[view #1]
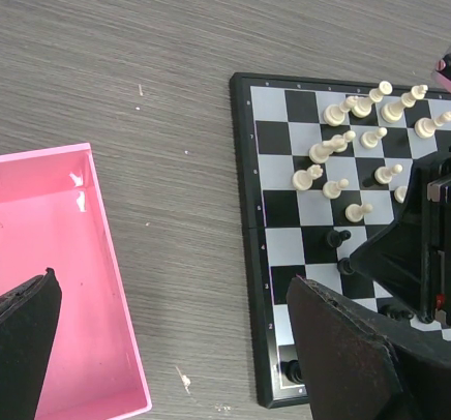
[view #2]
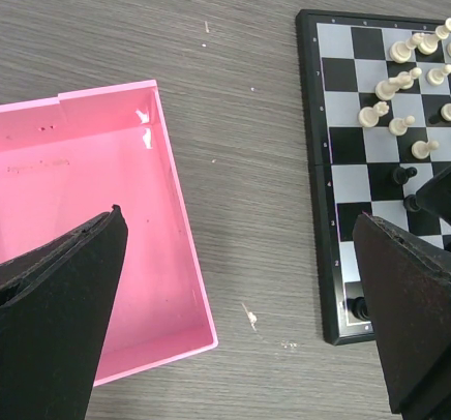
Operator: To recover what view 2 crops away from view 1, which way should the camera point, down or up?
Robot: Up.
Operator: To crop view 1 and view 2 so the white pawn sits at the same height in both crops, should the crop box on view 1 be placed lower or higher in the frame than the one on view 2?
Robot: Lower.
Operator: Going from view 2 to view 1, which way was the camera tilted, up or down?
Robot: Up.
